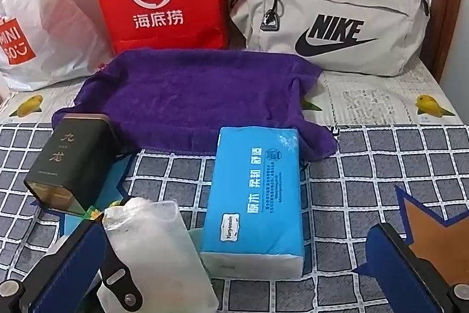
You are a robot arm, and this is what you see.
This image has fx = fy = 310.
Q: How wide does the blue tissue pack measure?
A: 0.084 metres
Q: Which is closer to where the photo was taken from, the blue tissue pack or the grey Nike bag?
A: the blue tissue pack
